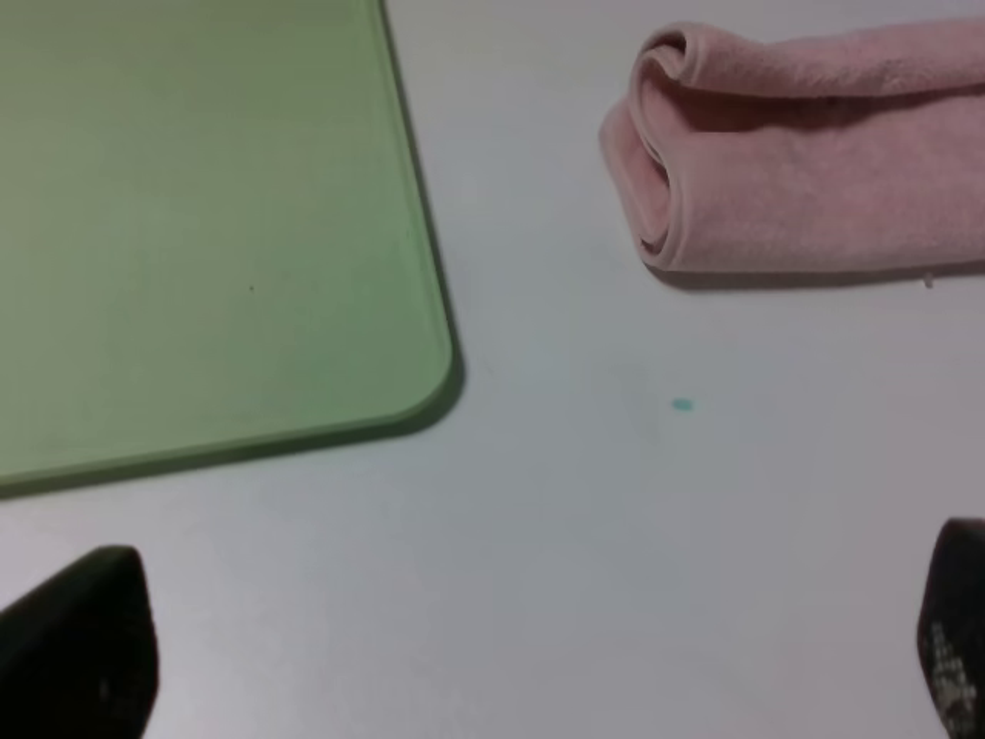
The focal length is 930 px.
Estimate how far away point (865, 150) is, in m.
0.399
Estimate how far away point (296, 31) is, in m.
0.445
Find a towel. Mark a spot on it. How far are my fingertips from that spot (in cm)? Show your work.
Where the fingertips would meet: at (526, 602), depth ≈ 12.4 cm
Towel: at (805, 154), depth ≈ 39.4 cm
Forward = object depth − fingertip depth = 39.4 − 12.4 = 27.0 cm
Right of the fingertips ≈ 12.4 cm
Down from the fingertips ≈ -12.2 cm
Total distance = √(forward² + right² + down²) = √(27.0² + 12.4² + (-12.2)²) = 32.1 cm
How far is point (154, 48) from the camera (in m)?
0.435
